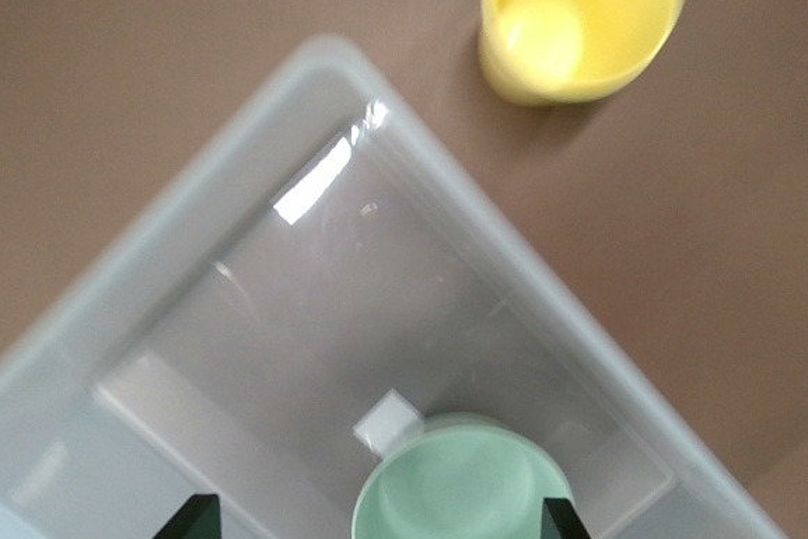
If the end effector travels 3 inches straight along where it's pointed, does it stop short of the small pale mint-green bowl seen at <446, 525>?
A. Yes B. No

A

How much do I need to move up or down, in my own frame, to center the gripper on the plain yellow plastic cup seen at <573, 28>?
A. 7.6 inches up B. 7.6 inches down

A

How much reach is still needed along the approach axis to get level with the plain yellow plastic cup seen at <573, 28>?
A. 1.1 inches B. 5.3 inches C. 1.8 inches D. 3.1 inches

B

quick check: the plain yellow plastic cup seen at <573, 28> left or right of the tool tip
A. left B. right

B

Identify whether the end effector should move up or down in the wrist image to point at the small pale mint-green bowl.
A. up B. down

B

The small pale mint-green bowl is to the right of the end effector, true?
A. No B. Yes

B

